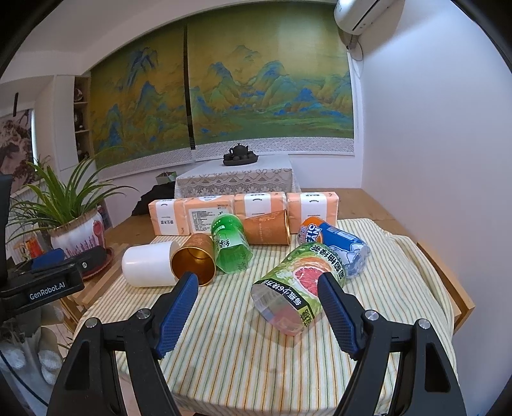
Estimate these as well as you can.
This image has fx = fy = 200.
Operator: Compare the depth of the striped cloth and the green bottle. Which is farther?
Robot: The green bottle
Operator: Does the green bottle have a width larger than 10 cm? True or false?
Robot: False
Operator: If you measured from the camera, would the brown cup at [269, 228] or the white plastic cup at [146, 265] be closer?
Robot: The white plastic cup
